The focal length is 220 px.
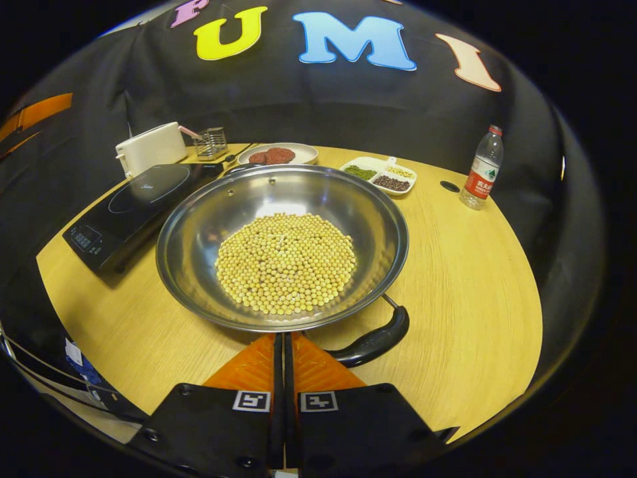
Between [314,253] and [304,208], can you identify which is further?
[304,208]

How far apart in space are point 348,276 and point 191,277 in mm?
168

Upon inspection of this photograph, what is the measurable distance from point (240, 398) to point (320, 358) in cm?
5.9

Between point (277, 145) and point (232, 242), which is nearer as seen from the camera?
point (232, 242)

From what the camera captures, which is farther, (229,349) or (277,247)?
(277,247)

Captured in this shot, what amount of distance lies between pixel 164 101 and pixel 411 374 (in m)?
1.146

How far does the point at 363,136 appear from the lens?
603 mm

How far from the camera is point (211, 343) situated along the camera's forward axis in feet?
0.567

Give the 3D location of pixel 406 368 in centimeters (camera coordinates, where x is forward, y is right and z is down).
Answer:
(16.5, 9.6, 14.4)

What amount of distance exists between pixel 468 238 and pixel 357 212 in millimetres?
233

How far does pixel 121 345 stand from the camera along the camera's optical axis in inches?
5.45

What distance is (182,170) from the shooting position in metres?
0.379

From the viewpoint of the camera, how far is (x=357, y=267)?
0.237m

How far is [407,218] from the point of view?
35.8 centimetres

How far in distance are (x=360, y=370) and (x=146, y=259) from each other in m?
0.334

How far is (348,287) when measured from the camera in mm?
221

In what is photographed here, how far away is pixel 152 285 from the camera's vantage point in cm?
21.5

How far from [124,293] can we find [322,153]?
0.632 meters

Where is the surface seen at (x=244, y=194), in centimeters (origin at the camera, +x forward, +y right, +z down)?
(28.7, -10.4, -7.4)

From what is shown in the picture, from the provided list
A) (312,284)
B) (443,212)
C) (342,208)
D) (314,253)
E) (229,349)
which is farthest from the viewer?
(443,212)

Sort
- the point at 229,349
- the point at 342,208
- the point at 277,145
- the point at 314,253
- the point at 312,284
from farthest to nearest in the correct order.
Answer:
the point at 277,145 → the point at 342,208 → the point at 314,253 → the point at 312,284 → the point at 229,349

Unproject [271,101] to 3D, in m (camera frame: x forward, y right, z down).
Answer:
(0.573, -0.135, -0.533)

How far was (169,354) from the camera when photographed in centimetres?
15.1
